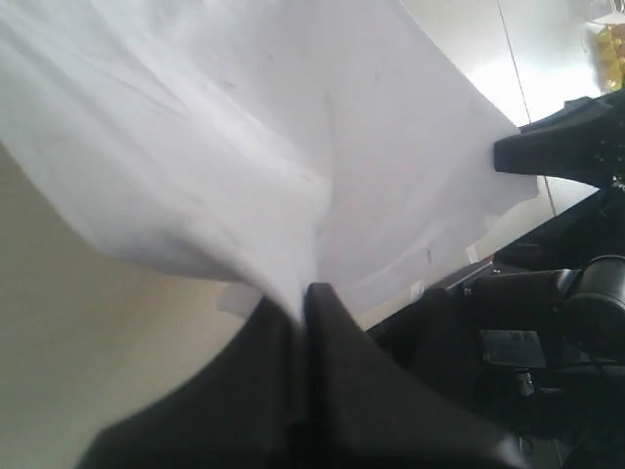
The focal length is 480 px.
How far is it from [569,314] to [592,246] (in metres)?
0.860

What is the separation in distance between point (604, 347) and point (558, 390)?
119 mm

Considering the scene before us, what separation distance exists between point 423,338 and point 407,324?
0.072 feet

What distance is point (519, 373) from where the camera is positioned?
1.642ft

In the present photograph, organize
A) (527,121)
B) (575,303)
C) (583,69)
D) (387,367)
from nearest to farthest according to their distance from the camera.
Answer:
1. (387,367)
2. (575,303)
3. (527,121)
4. (583,69)

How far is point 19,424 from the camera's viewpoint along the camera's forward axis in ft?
0.815

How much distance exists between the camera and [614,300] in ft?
1.344

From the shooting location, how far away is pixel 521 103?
2.539 ft

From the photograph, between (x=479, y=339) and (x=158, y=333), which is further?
(x=479, y=339)

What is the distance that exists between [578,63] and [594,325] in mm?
779

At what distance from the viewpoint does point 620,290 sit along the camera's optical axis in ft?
1.379

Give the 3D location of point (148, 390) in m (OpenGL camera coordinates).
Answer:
(-0.098, -0.108, -0.296)

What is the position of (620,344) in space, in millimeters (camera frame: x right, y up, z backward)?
(263, -112, -412)

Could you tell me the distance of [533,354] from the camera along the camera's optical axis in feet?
1.541

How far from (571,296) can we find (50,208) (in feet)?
1.374

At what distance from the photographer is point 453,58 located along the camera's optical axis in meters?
0.648

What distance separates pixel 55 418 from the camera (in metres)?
0.260

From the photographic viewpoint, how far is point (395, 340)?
0.470 metres

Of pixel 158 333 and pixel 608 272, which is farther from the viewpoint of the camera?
pixel 608 272

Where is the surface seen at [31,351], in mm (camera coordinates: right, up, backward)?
(-148, -74, -258)

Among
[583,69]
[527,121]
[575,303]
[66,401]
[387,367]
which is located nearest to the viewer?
[387,367]

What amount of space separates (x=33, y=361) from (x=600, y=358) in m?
0.443

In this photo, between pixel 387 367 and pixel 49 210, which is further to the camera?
pixel 49 210
